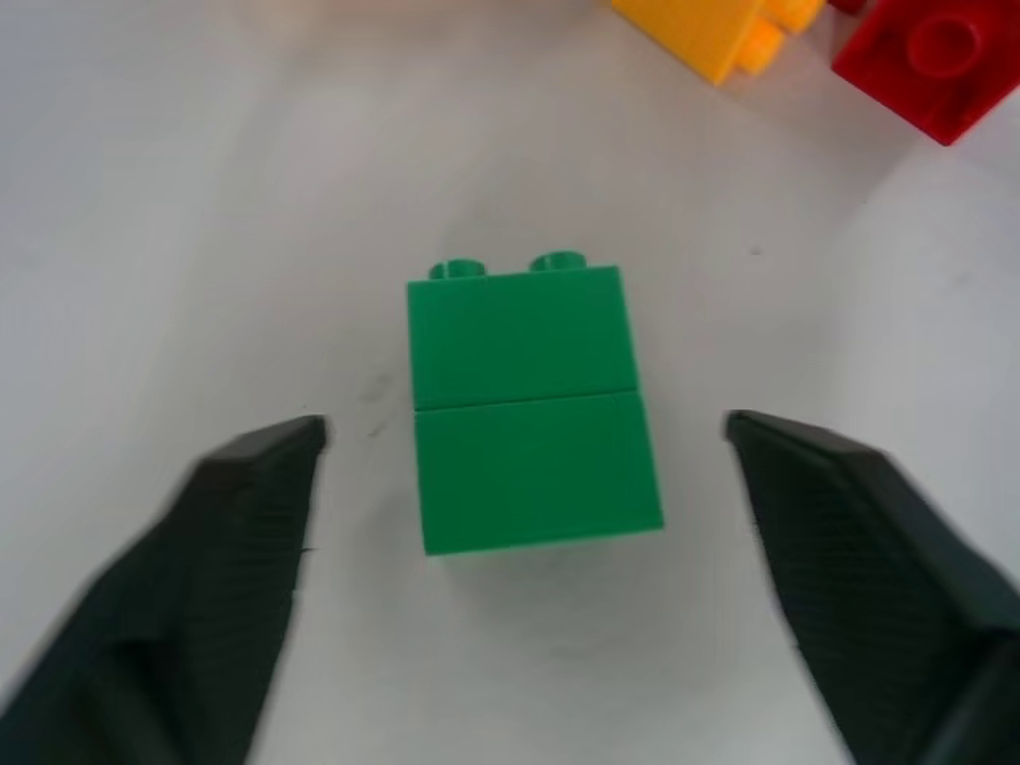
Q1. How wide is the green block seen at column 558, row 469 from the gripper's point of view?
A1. Around 2 centimeters

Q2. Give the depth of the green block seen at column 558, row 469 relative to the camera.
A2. Around 9 centimeters

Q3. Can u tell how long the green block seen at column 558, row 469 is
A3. Around 3 centimeters

